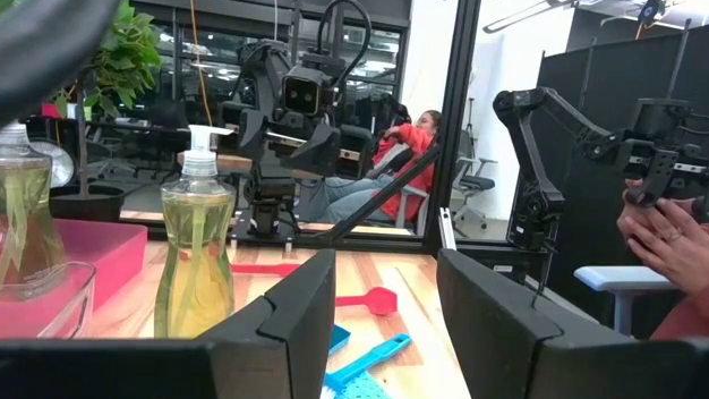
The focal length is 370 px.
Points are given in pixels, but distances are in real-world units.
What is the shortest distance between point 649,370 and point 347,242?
0.732 metres

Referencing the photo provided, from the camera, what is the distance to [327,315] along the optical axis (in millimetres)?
88

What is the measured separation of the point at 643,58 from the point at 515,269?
193.1cm

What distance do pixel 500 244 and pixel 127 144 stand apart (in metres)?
4.437

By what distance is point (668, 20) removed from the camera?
447.2 centimetres

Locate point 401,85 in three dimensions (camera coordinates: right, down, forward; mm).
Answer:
(568, -1372, 4440)

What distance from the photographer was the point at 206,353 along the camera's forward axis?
0.035 meters

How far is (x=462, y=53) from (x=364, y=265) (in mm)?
447

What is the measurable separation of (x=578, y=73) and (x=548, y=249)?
6.943ft

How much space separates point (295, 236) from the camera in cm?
75.0

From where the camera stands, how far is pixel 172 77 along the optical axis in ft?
13.352

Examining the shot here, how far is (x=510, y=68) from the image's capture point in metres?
4.089

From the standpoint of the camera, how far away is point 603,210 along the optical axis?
83.22 inches

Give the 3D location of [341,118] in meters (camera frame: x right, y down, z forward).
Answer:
(-0.016, -0.101, 0.460)

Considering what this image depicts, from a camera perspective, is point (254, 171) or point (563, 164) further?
point (563, 164)

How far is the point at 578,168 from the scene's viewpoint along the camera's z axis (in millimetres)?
2312

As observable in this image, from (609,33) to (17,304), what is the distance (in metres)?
5.988

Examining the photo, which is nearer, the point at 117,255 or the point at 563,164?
the point at 117,255

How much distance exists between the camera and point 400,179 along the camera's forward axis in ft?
2.434

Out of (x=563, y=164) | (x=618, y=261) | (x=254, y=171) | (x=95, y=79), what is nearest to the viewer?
(x=95, y=79)

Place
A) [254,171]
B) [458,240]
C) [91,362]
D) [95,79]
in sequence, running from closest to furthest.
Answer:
1. [91,362]
2. [95,79]
3. [254,171]
4. [458,240]

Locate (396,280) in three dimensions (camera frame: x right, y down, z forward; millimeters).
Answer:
(75, 143, 645)

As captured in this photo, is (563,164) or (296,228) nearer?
(296,228)
